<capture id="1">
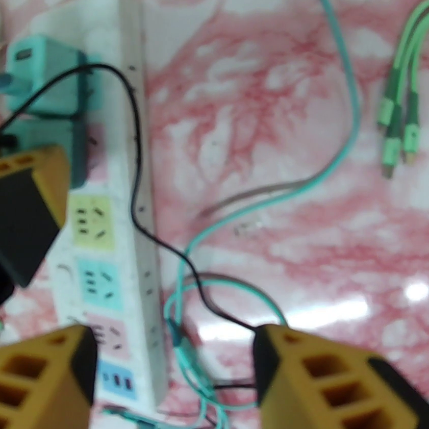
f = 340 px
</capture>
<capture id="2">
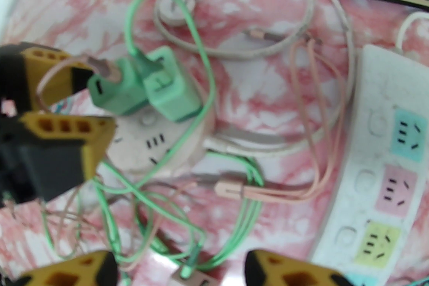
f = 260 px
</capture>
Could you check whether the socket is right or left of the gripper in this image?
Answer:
Right
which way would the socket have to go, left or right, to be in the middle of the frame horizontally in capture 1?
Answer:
Right
